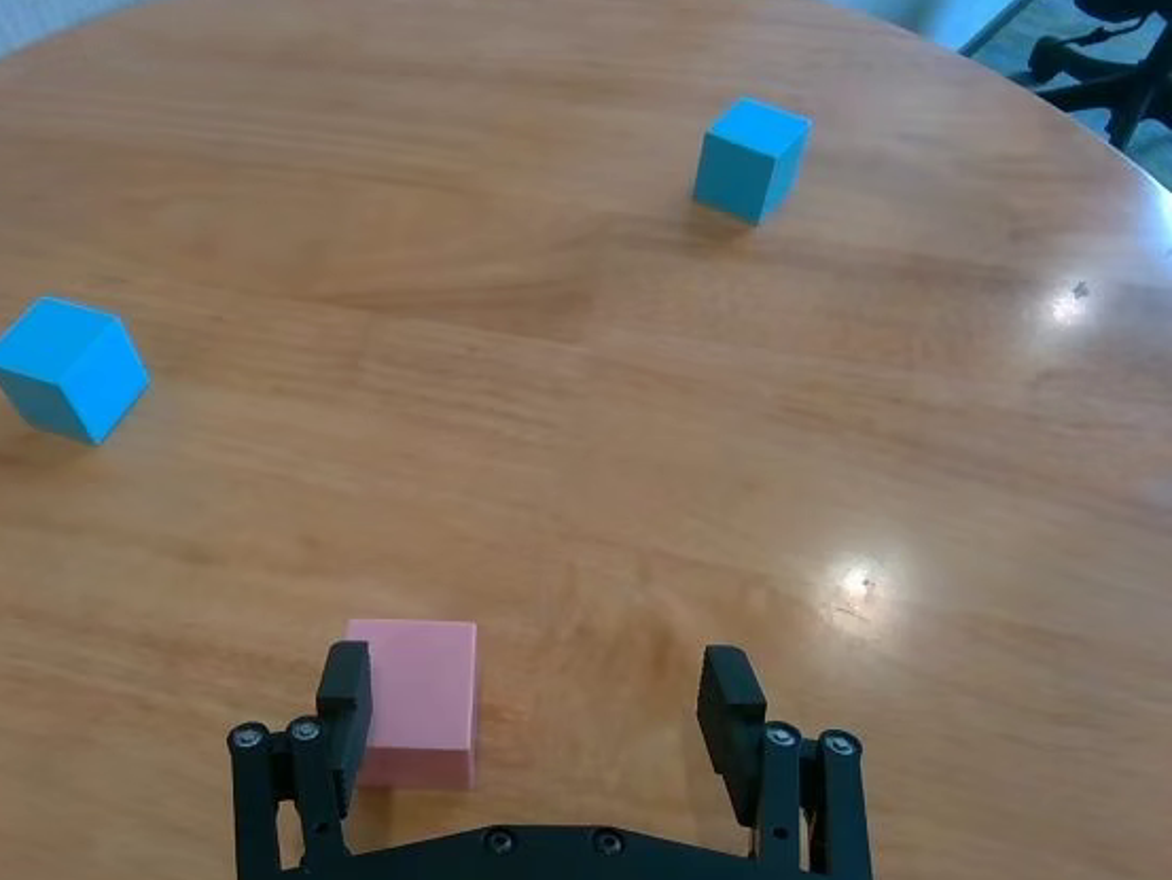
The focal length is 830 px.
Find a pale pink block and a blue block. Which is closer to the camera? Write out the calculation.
Pale pink block: pixel (420, 747), depth ≈ 17.6 cm
Blue block: pixel (66, 365), depth ≈ 24.8 cm
Compare the depths: 17.6 < 24.8
Closer: pale pink block
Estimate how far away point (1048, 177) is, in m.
0.338
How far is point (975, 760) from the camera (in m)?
0.201
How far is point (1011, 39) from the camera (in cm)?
182.6
